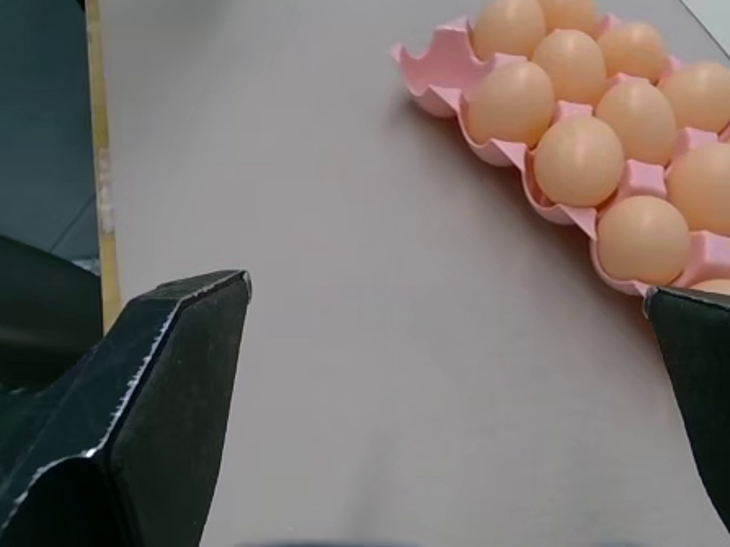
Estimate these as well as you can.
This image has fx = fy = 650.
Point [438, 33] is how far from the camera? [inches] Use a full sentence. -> The depth of point [438, 33] is 13.2 in.
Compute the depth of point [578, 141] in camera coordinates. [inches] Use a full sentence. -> The depth of point [578, 141] is 10.7 in.
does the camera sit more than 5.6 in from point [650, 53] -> Yes
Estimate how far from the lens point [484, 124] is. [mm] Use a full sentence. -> The camera is separated from point [484, 124] by 295 mm.
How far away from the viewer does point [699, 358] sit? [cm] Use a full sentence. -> From where the picture was taken, point [699, 358] is about 8.6 cm away.
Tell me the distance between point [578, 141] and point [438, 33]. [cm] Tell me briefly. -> Straight-line distance, point [578, 141] to point [438, 33]: 10.9 cm.
